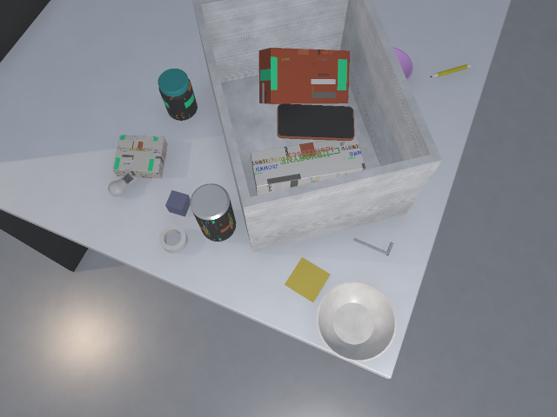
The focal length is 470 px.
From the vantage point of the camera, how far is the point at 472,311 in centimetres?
159.3

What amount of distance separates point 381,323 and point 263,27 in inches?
23.11

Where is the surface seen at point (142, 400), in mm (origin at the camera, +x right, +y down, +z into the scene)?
(-437, 616, 1493)

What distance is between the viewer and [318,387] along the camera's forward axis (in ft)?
4.933

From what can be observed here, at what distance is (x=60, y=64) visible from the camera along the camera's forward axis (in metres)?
1.026

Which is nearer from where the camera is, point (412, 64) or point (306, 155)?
point (306, 155)

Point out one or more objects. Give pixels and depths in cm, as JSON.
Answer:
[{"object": "bowl", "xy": [356, 321], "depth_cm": 80.8}, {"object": "tile", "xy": [307, 280], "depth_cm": 83.8}, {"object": "box", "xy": [140, 156], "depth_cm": 90.3}]

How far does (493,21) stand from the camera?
1064 mm

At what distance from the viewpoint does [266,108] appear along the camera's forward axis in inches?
38.43

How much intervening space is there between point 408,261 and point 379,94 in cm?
30.7

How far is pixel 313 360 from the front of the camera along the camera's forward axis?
153.5 cm

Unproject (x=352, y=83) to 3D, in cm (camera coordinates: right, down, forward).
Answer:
(15.4, -26.2, 97.6)

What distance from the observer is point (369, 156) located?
931mm

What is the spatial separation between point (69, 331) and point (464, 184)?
1519 mm

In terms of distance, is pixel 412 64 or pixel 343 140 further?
pixel 412 64

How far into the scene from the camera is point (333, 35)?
954 mm

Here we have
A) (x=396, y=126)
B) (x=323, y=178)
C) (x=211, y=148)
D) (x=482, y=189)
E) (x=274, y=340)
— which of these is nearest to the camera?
(x=396, y=126)

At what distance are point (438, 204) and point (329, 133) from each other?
25.2 cm
